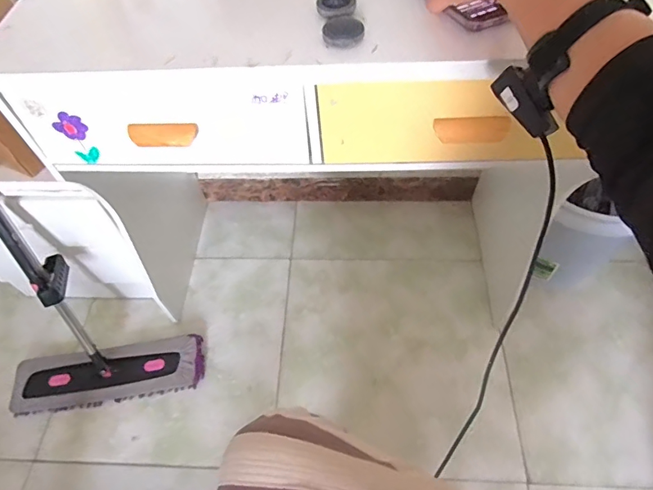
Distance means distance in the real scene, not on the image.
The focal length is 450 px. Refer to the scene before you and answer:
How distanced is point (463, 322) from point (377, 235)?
0.32m

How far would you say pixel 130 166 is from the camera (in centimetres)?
62.8

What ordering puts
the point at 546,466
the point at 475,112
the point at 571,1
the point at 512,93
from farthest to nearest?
the point at 546,466
the point at 475,112
the point at 512,93
the point at 571,1

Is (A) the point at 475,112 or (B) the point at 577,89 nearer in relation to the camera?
(B) the point at 577,89

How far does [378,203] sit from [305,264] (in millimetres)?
272

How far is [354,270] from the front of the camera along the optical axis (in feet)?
3.65

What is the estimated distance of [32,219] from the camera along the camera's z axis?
0.82 meters

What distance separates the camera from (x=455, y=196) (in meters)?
1.23

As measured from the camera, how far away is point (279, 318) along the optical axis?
1.07 m

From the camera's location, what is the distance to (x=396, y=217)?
1.21 metres

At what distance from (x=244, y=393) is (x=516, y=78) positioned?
2.623ft

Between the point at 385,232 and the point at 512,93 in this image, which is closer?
the point at 512,93

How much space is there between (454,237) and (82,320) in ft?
3.11

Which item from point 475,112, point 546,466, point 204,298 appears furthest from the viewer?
point 204,298

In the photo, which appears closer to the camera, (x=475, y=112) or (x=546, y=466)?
(x=475, y=112)

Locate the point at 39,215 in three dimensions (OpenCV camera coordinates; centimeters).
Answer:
(-52.9, -5.5, 81.6)

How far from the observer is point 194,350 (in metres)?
1.00

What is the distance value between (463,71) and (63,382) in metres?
1.00

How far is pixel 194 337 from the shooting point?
1.03 m

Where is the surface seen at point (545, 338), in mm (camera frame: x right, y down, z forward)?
(508, 217, 1050)

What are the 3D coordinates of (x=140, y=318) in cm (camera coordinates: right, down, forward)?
(-45.7, 18.0, 109.4)

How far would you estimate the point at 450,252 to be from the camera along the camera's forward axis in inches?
45.77

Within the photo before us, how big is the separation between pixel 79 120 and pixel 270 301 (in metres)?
0.64
